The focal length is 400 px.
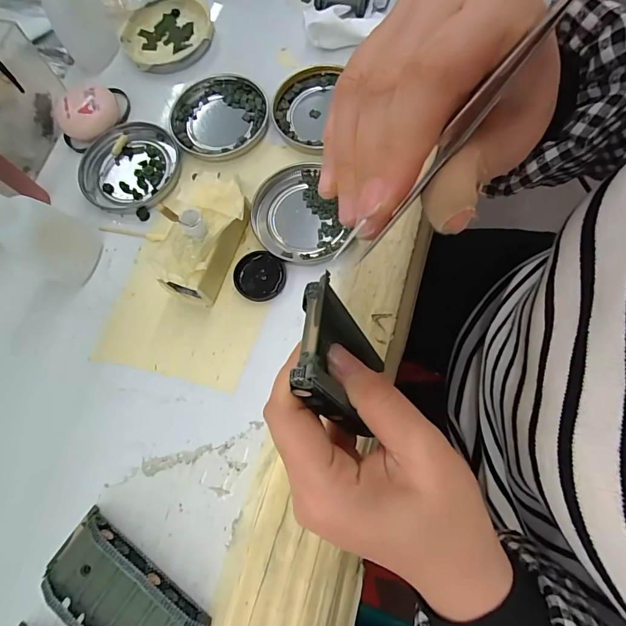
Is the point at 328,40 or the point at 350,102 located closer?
the point at 350,102

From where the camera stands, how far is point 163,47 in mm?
363

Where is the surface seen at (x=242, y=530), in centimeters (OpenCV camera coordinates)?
(-4.2, 12.9, 23.9)

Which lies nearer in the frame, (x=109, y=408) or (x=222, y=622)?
(x=222, y=622)

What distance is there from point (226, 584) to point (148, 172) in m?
0.292

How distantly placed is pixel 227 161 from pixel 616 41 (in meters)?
0.245

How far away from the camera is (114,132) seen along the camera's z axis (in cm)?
33.0

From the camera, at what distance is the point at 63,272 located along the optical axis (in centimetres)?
28.8

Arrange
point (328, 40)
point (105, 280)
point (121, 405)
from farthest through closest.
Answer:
1. point (328, 40)
2. point (105, 280)
3. point (121, 405)

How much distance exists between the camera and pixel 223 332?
27.7 centimetres

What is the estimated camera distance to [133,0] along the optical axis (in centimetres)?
36.1

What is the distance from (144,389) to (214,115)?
22.6 centimetres

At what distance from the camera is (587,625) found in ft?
0.575

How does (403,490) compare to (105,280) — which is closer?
(403,490)

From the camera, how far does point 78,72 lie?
1.191 ft

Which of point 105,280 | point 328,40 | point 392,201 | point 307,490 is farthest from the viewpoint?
point 328,40

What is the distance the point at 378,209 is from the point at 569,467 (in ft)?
0.449

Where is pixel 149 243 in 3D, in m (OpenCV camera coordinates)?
(-0.122, -0.052, 0.302)

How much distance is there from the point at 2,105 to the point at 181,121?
5.09 inches

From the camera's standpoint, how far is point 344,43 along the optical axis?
33.9cm

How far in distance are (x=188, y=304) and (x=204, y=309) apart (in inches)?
0.50

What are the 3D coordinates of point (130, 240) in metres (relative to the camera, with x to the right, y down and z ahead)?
(-0.138, -0.055, 0.305)

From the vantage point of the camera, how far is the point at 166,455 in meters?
0.257
